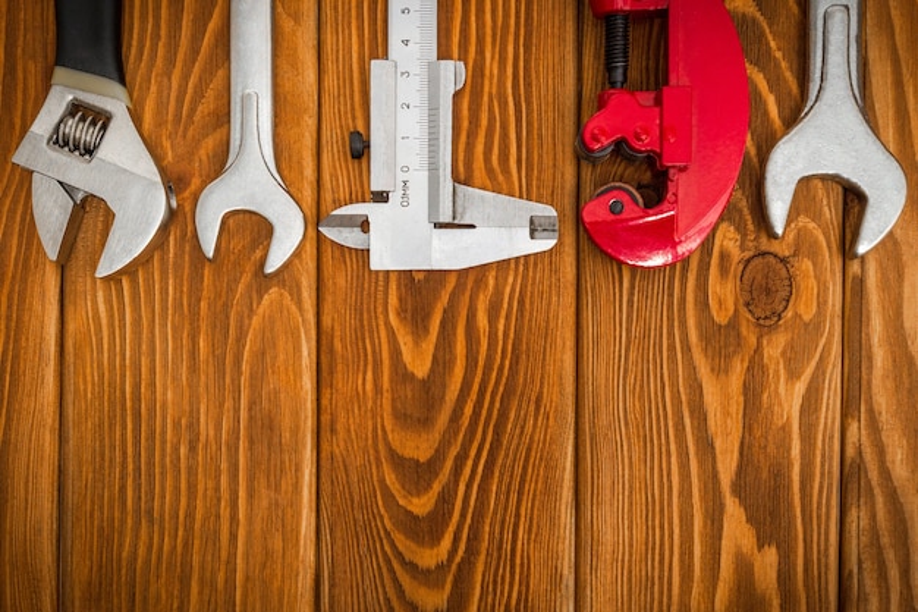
Taking its longest dimension, the wrench jaw at x=94, y=175 measures about 6 cm.
Edge to edge, the wrench jaw at x=94, y=175 spans 4 cm.
